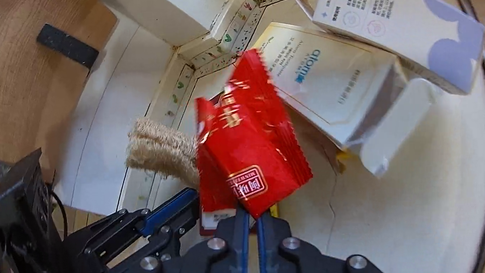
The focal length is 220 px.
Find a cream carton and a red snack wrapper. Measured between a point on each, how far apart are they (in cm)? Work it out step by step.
Cream carton: pixel (349, 87), depth ≈ 9.3 cm
Red snack wrapper: pixel (249, 153), depth ≈ 10.3 cm
Difference across the image ≈ 5.7 cm
Depth difference = 10.3 − 9.3 = 1.0 cm
Straight-line distance = √(difference across the image² + depth difference²) = √(5.7² + 1.0²) = 5.8 cm
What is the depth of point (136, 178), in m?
0.261
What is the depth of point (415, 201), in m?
0.091
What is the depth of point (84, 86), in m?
0.201
